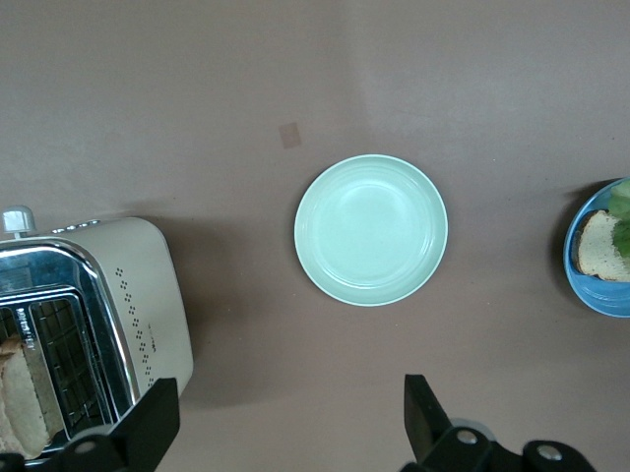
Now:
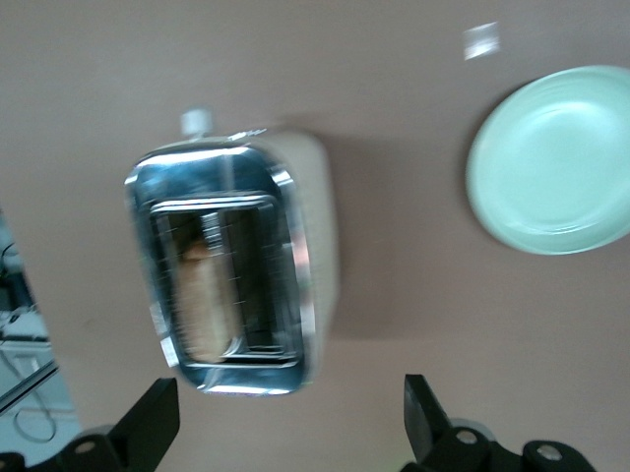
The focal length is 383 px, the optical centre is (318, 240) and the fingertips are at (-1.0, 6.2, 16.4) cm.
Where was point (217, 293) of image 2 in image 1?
[31, 386]
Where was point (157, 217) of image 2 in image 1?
out of view
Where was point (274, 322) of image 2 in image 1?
[98, 405]
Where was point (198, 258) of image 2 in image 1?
[9, 353]
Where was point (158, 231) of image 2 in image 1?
out of view
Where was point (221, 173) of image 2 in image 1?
[27, 270]
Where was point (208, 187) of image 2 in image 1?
[15, 284]
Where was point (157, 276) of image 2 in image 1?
out of view
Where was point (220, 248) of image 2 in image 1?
[33, 340]
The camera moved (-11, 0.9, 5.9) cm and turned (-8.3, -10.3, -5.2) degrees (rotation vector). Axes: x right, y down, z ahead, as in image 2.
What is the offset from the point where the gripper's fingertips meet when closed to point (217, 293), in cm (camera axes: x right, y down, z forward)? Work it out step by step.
Match in image 1: (31, 386)
Lens distortion: small
Corrected for the turn = (31, 386) rotated by (8.3, 10.3, 5.2) degrees = (127, 294)
Parallax in x = 127 - 217 = -90 px
Pixels from centre = 127 - 318 = -191 px
Depth = (focal length * move right - pixels from centre * move ahead) / parallax = (383 * (-11) - (-191) * 5.9) / (-90) = (-4213 - (-1126.9)) / (-90) = -3086.1 / (-90) = 34.3 cm
Right of the camera = (x - centre x) * depth / focal length = (217 - 318) * 34.3 / 383 = -9.0 cm
Down from the camera = (y - centre y) * depth / focal length = (293 - 240) * 34.3 / 383 = 4.7 cm
From the fingertips = (right, down, depth) - fingertips = (-9.0, 4.7, 34.3) - (-1.0, 6.2, 16.4) = (-8.0, -1.5, 17.9) cm
Between the fingers? no
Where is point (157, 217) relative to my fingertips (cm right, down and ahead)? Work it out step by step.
Match in image 1: out of view, so can't triangulate
Depth ~ 33.1 cm
Right of the camera = (x - centre x) * depth / focal length = (157 - 318) * 33.1 / 383 = -13.9 cm
Down from the camera = (y - centre y) * depth / focal length = (217 - 240) * 33.1 / 383 = -2.0 cm
From the fingertips = (right, down, depth) - fingertips = (-13.9, -2.0, 33.1) - (-1.0, 6.2, 16.4) = (-12.9, -8.2, 16.7) cm
Between the fingers? no
